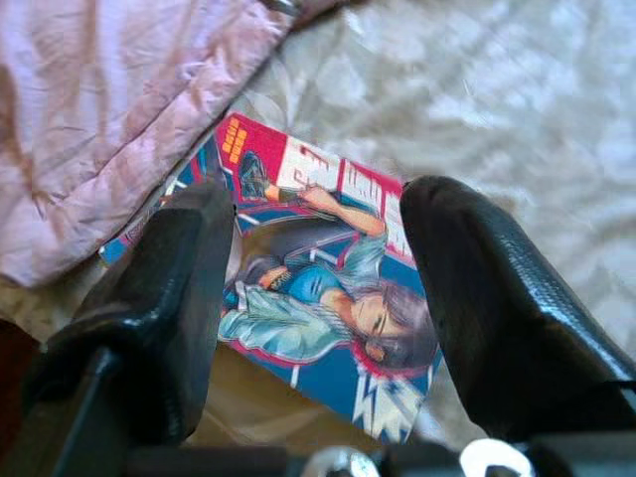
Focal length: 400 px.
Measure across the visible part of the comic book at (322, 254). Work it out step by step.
Actual size ~ 14.2 cm
Edges: (254, 361), (375, 172)
Apparent size = sqrt((375 - 254)**2 + (361 - 172)**2) = 224 px
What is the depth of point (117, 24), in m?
0.31
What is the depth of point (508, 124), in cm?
29.4
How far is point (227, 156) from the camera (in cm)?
27.9
